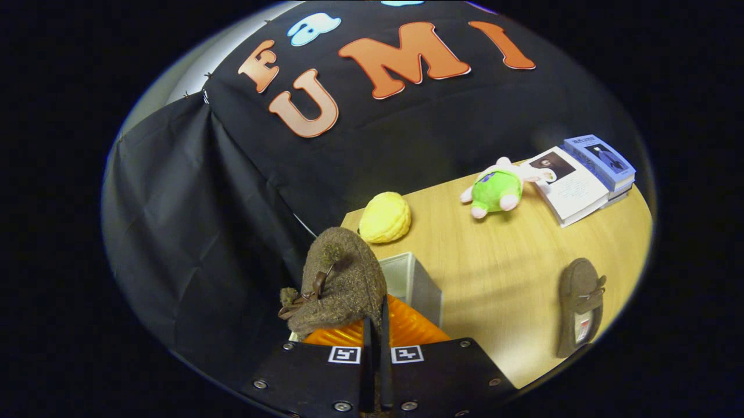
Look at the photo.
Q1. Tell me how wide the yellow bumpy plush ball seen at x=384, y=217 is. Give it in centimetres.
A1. 14.4 cm

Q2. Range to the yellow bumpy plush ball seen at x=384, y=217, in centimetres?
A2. 49.9 cm

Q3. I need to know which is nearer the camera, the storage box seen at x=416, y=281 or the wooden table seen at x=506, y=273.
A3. The storage box

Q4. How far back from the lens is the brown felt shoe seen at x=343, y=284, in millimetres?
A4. 126 mm

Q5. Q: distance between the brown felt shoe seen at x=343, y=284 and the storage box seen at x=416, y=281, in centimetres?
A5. 13.6 cm

